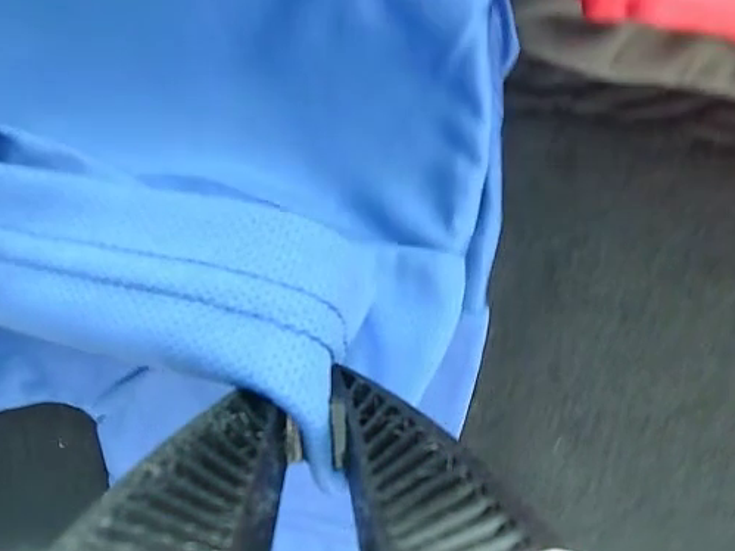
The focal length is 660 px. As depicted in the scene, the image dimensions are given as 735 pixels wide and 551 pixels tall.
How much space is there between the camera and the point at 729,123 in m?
0.207

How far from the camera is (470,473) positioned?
9.8 centimetres

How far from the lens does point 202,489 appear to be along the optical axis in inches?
3.69

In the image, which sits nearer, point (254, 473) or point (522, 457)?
point (254, 473)

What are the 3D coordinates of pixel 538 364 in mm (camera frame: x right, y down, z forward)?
(58, 30, 224)

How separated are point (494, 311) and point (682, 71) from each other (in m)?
0.088

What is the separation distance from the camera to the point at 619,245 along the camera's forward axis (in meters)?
0.215

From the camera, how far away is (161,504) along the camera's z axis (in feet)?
0.296

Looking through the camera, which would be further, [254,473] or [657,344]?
[657,344]

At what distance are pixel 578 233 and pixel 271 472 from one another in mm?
144

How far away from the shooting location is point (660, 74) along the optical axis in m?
0.186

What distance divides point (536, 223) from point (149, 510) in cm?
15.7

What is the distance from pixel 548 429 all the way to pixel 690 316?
0.060m

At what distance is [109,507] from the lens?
8.9 centimetres

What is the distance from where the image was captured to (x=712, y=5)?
0.480 feet

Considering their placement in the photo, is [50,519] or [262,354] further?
[50,519]

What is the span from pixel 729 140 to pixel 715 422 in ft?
0.312

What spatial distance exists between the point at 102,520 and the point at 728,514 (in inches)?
9.04

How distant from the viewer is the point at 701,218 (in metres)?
0.213

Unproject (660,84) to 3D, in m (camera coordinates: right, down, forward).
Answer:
(0.089, -0.058, 0.203)

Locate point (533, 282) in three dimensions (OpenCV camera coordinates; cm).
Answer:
(5.4, 0.2, 21.7)
